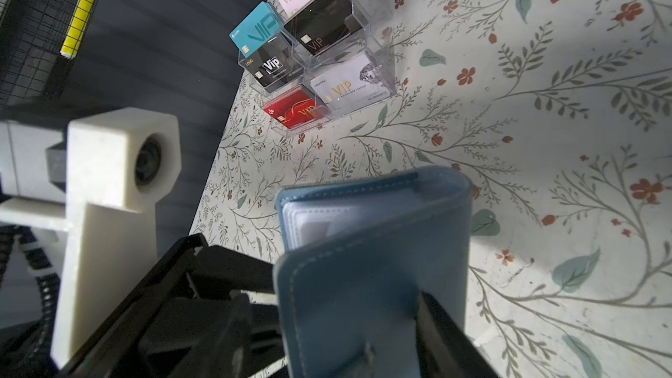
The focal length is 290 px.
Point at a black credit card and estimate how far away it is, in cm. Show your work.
Pixel: (325, 22)
Endpoints: (310, 4), (339, 39)
Apparent span = √((339 - 310)² + (39 - 4)²) = 45 px
Real span ≈ 4.8 cm
Distance = focal length × real span / apparent span = 290 × 4.8 / 45 = 30.9 cm
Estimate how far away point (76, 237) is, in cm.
9.7
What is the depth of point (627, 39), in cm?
19.1
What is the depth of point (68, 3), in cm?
47.7
